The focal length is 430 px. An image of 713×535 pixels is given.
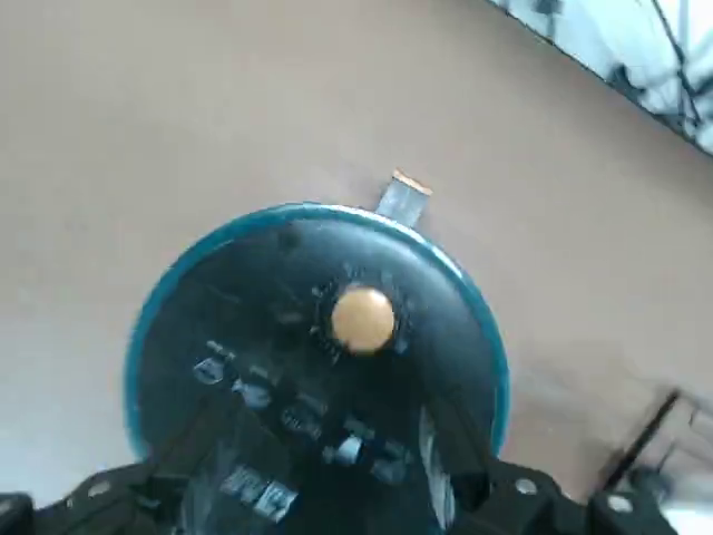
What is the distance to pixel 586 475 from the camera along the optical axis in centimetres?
49.8

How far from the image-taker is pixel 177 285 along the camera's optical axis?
22.8 centimetres

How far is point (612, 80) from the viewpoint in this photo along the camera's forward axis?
1.539 feet

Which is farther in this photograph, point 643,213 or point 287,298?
point 643,213

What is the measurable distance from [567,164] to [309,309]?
0.380 meters

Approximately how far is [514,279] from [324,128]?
0.269 meters

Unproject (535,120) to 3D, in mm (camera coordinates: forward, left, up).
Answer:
(469, -192, 166)

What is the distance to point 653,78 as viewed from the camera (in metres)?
0.466

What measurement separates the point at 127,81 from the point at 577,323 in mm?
571

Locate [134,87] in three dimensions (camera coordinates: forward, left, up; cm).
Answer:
(47.2, 25.0, 20.4)

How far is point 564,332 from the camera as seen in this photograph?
486 millimetres

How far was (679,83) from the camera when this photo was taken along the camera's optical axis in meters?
0.464

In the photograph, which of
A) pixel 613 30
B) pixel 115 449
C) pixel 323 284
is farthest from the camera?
pixel 115 449

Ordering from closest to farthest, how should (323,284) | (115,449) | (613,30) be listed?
(323,284) < (613,30) < (115,449)

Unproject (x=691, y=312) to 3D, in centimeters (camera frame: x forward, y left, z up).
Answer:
(48.2, -37.4, -4.6)

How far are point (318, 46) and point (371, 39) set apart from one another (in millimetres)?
58

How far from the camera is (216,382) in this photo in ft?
0.754

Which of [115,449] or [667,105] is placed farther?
[115,449]

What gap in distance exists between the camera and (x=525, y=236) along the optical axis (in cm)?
47.8

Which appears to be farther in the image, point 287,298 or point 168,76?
point 168,76

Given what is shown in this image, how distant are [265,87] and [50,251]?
30.8 centimetres

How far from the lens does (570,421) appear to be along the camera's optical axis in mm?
494

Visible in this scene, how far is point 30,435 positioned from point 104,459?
0.091 meters
